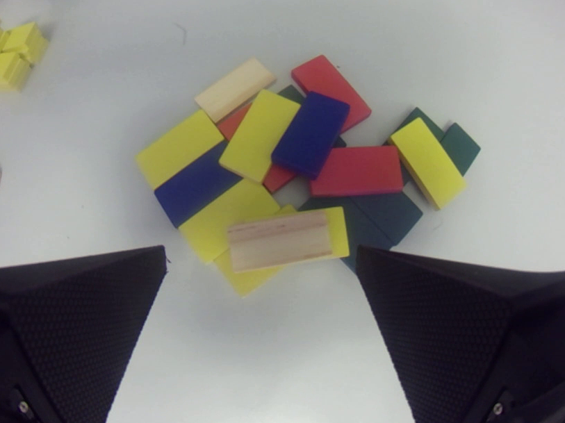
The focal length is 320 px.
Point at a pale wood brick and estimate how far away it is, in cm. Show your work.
Pixel: (281, 239)
Edge pixels: (230, 249), (329, 232)
Span in the image = sqrt((329 - 230)**2 + (249 - 232)**2) = 100 px
Physical span ~ 4.0 cm
Depth = focal length * physical span / span in the image = 320 * 4.0 / 100 = 12.8 cm
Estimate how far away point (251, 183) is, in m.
0.141
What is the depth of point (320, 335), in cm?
12.6
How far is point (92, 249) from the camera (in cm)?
14.1
